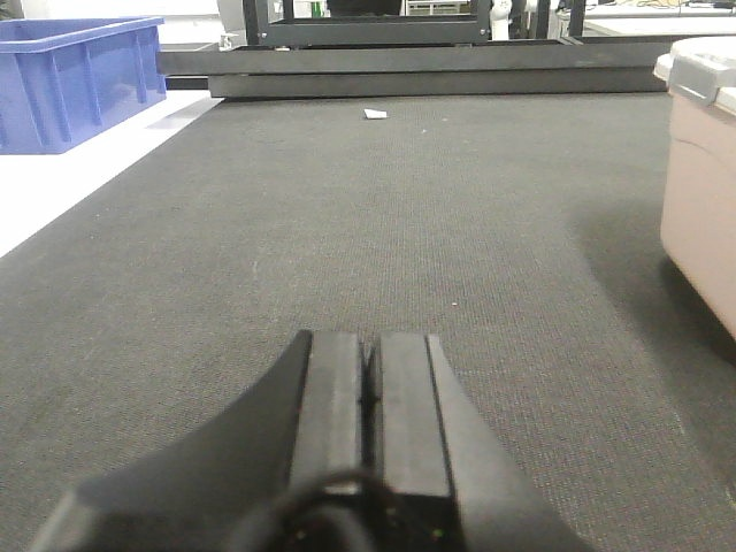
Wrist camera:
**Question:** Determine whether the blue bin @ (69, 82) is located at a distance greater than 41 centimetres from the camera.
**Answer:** yes

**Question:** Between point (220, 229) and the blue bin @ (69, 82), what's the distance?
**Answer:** 46 centimetres

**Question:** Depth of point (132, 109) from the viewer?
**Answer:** 94 centimetres

